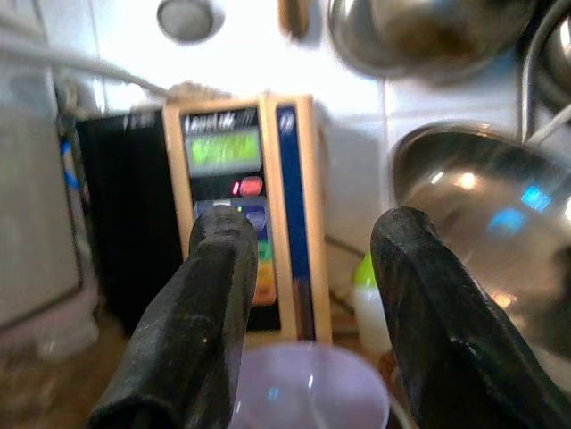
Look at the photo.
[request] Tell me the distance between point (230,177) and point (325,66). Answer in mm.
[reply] Roughly 232 mm in a straight line.
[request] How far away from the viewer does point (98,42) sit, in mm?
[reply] Around 471 mm.
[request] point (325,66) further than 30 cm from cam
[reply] yes
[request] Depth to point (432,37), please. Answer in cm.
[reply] Roughly 35.9 cm from the viewpoint.
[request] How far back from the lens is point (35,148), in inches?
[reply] Looks like 10.0 in.
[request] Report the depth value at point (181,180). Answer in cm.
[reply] Its depth is about 32.8 cm.
